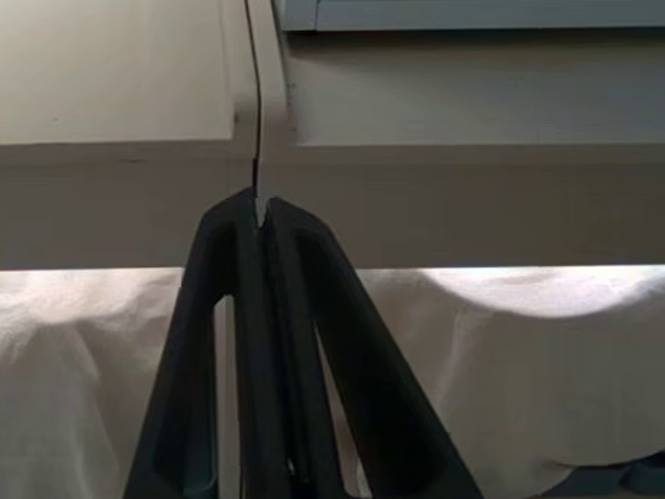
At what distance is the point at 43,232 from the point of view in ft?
1.795

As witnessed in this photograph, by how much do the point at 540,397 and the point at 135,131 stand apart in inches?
19.35

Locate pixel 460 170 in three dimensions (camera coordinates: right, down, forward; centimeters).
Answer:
(7.2, -4.6, 55.9)

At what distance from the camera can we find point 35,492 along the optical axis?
79.8cm

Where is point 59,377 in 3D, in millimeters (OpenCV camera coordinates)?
(-242, 113, 777)

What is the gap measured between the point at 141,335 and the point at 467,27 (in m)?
0.381

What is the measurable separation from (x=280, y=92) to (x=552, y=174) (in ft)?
0.558

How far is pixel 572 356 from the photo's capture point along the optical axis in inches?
33.19

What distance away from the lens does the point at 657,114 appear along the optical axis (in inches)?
23.11

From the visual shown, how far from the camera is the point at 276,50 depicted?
1.847 ft

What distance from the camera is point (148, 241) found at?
0.566 meters

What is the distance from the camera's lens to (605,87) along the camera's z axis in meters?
0.607

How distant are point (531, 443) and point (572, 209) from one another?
35.9 centimetres

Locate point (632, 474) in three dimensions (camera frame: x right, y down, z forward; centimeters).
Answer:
(29.1, 22.5, 96.6)

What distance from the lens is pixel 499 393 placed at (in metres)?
0.852

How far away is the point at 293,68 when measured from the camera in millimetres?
594

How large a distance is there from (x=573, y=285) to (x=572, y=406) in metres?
0.115
